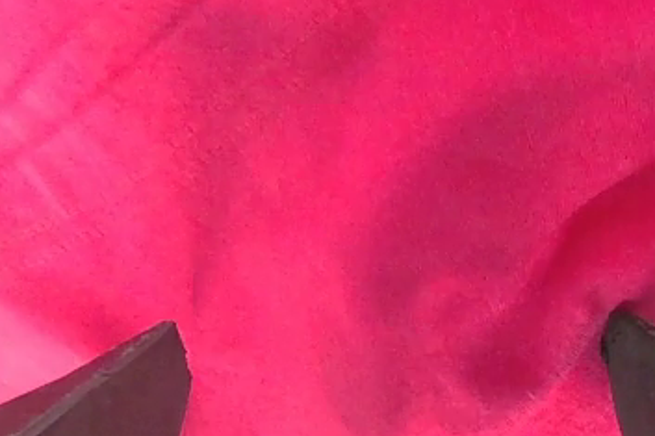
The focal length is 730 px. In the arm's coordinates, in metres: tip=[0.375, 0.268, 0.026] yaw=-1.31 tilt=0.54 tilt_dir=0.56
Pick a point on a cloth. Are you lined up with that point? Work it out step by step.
Cloth: pixel (373, 88)
Spot straight below the gripper: (404, 312)
Gap right in the picture ≈ -0.006 m
Gap up in the picture ≈ 0.047 m
Picture right, in the arm's axes = (cos(yaw), sin(yaw)) = (cos(-1.31), sin(-1.31)) = (0.258, -0.966)
Picture up, in the arm's axes = (-sin(yaw), cos(yaw)) = (0.966, 0.258)
Move = gap right * picture right + gap up * picture up = -0.006 * (0.258, -0.966) + 0.047 * (0.966, 0.258) = (0.044, 0.018) m
Target = tip + move = (0.375, 0.268) + (0.044, 0.018) = (0.419, 0.286) m
Distance to move = sqrt(0.044^2 + 0.018^2) = 0.048 m
Lined up (within 0.02 m)? 0.048 >= 0.02, so no
